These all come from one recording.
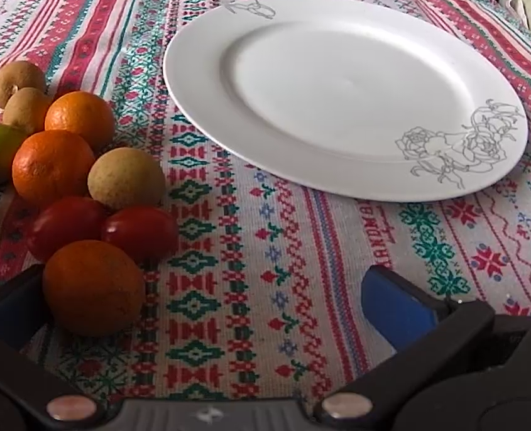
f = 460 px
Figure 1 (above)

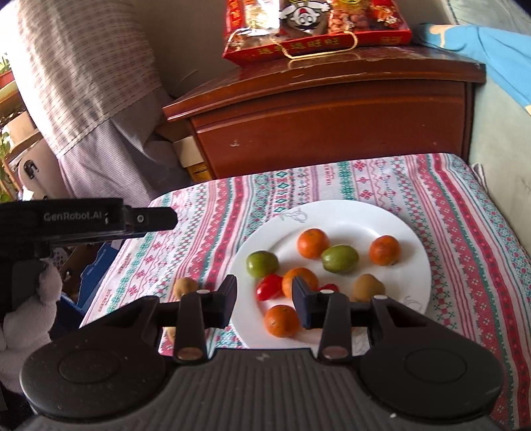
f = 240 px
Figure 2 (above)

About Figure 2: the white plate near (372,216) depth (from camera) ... 26.5 cm
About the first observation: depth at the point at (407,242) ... 17.9 cm
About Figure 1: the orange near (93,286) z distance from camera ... 12.6 cm
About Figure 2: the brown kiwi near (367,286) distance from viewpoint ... 19.0 cm
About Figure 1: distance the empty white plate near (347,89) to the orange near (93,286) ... 17.9 cm
